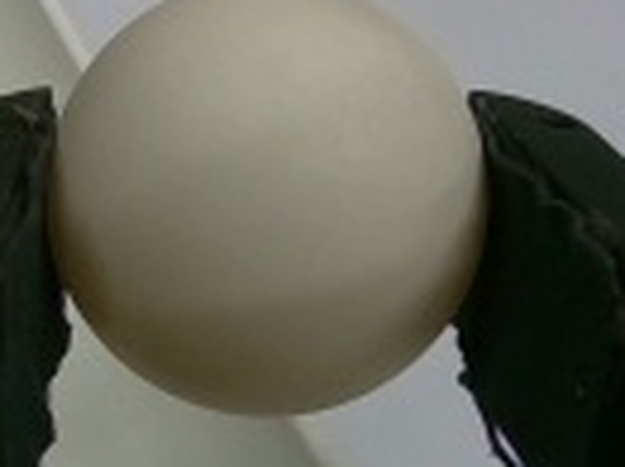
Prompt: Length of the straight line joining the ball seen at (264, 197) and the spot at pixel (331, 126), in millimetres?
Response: 8 millimetres or so.

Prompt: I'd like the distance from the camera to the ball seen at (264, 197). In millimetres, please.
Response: I'd say 84 millimetres.

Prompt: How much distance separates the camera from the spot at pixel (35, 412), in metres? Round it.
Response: Its depth is about 0.09 metres.

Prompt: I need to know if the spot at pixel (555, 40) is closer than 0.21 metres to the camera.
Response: nope

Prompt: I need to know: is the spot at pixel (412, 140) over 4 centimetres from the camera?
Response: yep

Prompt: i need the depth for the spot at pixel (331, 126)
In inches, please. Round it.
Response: The camera is 3 inches from the spot at pixel (331, 126).

